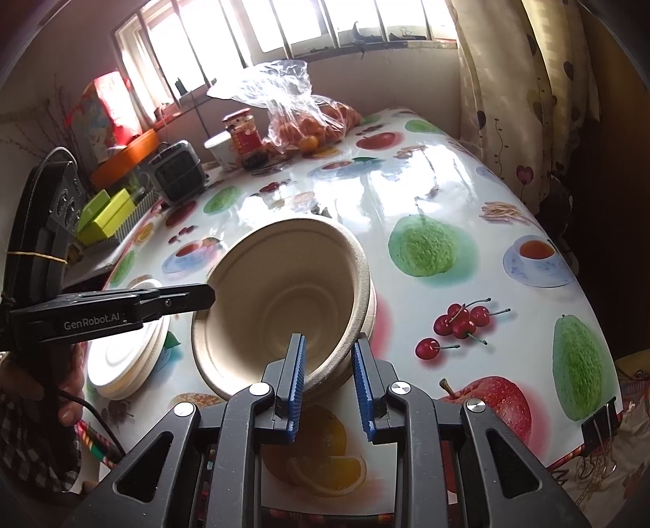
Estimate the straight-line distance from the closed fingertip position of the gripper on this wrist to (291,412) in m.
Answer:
0.06

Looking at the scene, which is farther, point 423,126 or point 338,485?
point 423,126

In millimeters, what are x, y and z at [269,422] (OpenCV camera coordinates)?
(-17, 47, 69)

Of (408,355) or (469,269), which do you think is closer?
(408,355)

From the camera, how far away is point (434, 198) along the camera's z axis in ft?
0.92

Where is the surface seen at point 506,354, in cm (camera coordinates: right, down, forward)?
(13.7, 5.9, 14.5)

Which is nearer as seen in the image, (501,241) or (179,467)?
(179,467)

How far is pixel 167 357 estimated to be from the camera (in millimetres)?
231

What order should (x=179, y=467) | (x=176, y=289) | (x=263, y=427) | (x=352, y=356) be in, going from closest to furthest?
1. (x=179, y=467)
2. (x=263, y=427)
3. (x=352, y=356)
4. (x=176, y=289)

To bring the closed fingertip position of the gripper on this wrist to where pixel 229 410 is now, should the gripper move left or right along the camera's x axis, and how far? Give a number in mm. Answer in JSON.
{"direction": "left", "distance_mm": 31}

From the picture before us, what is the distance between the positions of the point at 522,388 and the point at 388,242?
19.1 centimetres

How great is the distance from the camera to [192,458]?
5.2cm

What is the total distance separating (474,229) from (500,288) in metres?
0.08

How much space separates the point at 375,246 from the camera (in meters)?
0.26

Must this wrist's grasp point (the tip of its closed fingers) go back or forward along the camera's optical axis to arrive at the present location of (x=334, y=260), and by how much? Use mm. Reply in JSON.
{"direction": "forward", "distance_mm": 38}

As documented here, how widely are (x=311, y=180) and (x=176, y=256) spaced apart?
25.5cm

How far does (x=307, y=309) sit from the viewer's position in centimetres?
18.6

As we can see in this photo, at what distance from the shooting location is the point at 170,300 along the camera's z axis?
13.8 centimetres

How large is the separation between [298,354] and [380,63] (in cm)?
76.6

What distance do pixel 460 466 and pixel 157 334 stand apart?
11.30 inches

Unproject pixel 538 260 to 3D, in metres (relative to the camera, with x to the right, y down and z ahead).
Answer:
(0.209, -0.016, 0.178)

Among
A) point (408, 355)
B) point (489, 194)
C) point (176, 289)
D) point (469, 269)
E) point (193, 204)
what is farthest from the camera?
point (193, 204)

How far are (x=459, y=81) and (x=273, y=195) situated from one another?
66.6 centimetres

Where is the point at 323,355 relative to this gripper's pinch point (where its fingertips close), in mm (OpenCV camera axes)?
(-1, 15, 30)

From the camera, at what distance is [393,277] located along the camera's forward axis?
8.86 inches

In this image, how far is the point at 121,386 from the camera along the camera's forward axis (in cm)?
18.7

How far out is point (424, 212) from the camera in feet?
0.88
